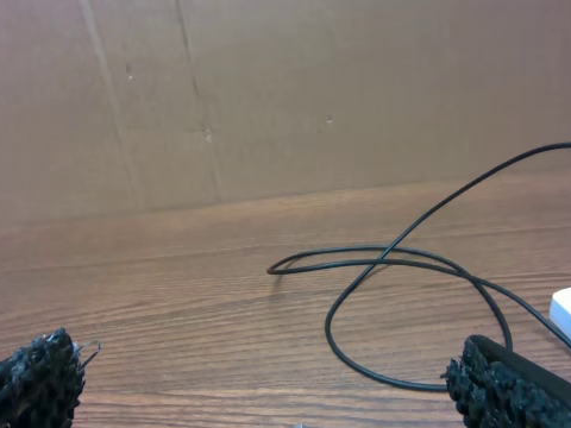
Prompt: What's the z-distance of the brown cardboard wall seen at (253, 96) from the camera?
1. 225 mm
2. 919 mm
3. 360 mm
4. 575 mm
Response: 4

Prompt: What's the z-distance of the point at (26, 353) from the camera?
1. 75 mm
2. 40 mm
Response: 1

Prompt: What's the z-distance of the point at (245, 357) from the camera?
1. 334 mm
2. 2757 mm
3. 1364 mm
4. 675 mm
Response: 1

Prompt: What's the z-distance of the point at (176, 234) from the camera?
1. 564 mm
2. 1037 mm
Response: 1

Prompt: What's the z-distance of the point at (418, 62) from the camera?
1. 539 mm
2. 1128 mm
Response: 1

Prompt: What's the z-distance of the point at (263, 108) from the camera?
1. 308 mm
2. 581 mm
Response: 2

